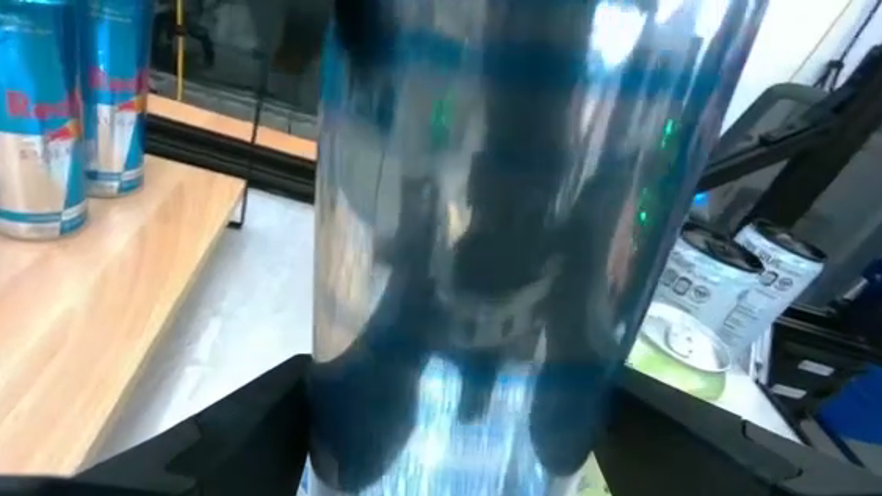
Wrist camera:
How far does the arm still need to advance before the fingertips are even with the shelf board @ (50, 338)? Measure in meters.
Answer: About 0.114 m.
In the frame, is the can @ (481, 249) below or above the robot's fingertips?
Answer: Above.
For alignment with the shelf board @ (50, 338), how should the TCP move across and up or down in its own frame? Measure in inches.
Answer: 6.8 in left and 1.9 in down.
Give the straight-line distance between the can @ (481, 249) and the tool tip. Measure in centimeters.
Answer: About 5.2 cm.
